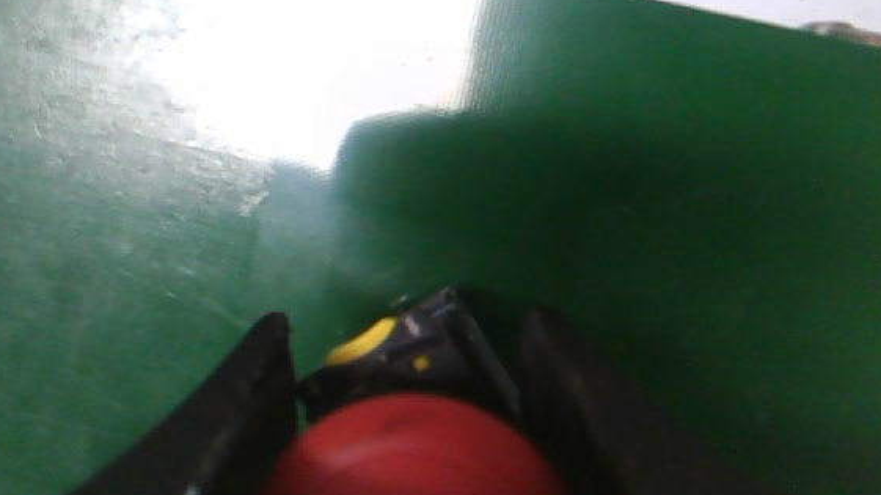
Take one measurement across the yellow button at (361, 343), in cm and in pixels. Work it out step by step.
Physical size ≈ 1.2 cm
Edges: (327, 365), (397, 322)
Apparent size = √((397 − 327)² + (365 − 322)²) = 82 px
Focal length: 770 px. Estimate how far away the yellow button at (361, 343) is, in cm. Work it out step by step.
Distance = focal length × physical size / apparent size = 770 × 1.2 / 82 = 11.3 cm
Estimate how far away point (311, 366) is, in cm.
15.9
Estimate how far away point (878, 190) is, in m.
0.16
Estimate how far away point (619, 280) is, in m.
0.16
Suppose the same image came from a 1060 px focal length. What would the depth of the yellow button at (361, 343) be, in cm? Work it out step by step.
Distance = focal length × physical size / apparent size = 1060 × 1.2 / 82 = 15.5 cm
